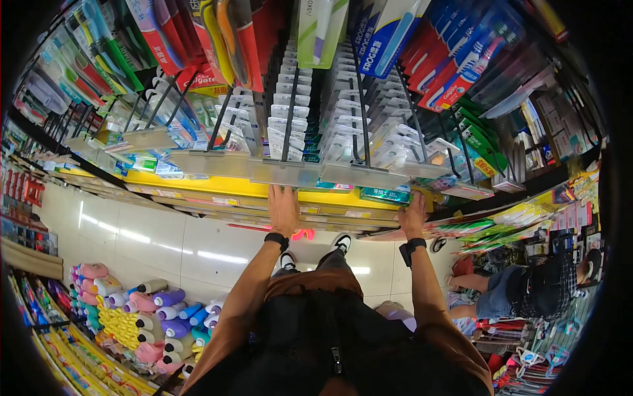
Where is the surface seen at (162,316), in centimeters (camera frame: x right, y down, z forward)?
(-84.5, 72.3, 81.4)

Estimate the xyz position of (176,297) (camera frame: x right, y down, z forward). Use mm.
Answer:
(-845, 675, 1008)

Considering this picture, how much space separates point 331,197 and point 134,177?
70.5 centimetres

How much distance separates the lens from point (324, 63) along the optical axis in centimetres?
20.3

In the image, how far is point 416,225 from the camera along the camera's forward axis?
492 millimetres

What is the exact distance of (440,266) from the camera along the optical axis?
1.312 m

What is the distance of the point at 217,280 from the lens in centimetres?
119.3

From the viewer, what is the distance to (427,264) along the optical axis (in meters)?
0.410

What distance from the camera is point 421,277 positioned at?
394 millimetres

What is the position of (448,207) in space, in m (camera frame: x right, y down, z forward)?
(0.566, 0.049, 0.652)

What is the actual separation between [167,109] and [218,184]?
11.38 inches

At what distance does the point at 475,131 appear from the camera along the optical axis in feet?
0.942

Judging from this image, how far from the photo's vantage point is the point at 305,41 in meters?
0.170

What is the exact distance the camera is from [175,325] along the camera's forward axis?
0.863 metres
